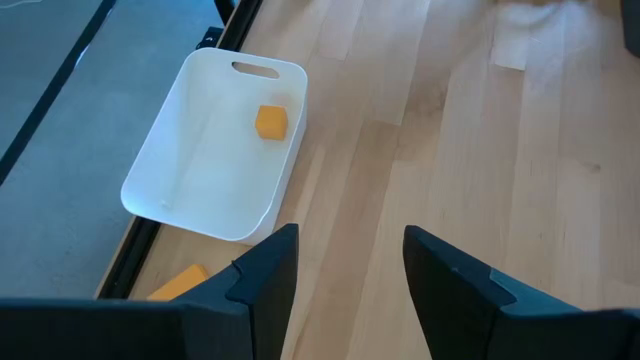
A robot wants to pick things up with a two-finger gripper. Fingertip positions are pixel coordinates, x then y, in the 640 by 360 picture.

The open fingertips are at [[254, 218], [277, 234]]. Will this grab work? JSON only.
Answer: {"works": true}

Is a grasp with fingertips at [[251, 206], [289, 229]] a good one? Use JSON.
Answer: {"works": true}

